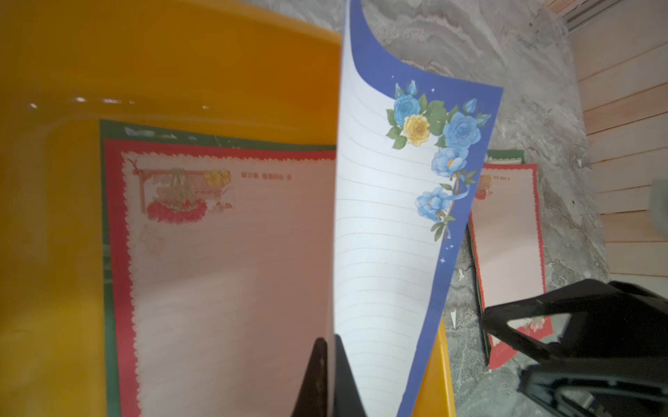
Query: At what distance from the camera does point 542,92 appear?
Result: 0.429 m
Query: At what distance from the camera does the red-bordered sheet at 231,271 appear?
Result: 0.159 m
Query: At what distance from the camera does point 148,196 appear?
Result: 0.142 m
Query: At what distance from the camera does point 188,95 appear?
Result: 0.153 m
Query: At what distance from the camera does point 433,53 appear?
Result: 0.293 m
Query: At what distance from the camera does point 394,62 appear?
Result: 0.123 m
